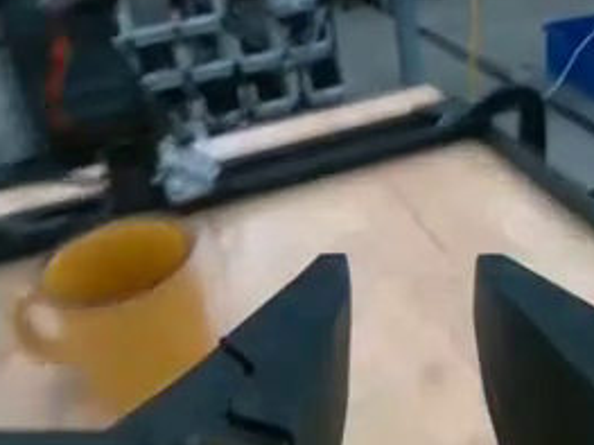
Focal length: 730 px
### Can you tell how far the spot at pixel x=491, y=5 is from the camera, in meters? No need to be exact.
Maybe 3.65m.

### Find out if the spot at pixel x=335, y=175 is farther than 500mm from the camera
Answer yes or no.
yes

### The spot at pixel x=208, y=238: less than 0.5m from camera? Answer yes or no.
no

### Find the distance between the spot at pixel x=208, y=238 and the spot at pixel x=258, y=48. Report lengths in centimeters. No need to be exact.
About 172cm apart.

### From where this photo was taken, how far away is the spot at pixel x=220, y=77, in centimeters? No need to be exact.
Its depth is about 229cm.

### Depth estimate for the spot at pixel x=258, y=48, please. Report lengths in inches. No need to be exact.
I'd say 91in.

